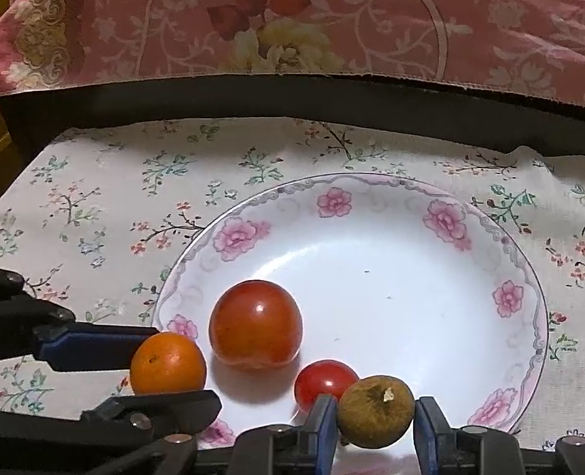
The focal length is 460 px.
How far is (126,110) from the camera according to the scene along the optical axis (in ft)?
1.335

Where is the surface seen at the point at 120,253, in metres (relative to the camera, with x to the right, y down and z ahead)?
(-0.116, 0.008, 0.297)

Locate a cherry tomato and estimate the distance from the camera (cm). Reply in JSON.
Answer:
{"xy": [324, 382], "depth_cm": 18.0}

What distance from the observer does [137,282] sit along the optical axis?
0.912 feet

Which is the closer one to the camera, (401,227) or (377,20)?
(401,227)

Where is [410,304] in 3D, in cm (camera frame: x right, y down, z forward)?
(6.0, 3.4, 22.9)

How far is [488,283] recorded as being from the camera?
0.217 m

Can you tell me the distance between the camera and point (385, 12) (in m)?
0.288

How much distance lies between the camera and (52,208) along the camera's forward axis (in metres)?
0.341

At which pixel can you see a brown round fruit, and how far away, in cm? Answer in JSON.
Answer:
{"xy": [376, 412], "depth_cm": 12.6}

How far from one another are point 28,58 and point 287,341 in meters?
0.411

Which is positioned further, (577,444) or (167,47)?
(167,47)

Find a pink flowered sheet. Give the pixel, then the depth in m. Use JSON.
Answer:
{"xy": [369, 4], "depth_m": 0.290}

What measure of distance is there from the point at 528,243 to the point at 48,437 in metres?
0.260

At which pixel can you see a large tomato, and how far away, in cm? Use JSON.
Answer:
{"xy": [256, 325], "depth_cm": 19.5}

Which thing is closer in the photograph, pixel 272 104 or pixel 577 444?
pixel 577 444

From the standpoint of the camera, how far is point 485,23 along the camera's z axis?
0.874ft

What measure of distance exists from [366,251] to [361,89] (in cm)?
13.5

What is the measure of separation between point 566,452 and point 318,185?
0.693 feet

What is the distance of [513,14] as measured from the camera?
256 millimetres

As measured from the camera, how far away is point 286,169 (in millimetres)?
329
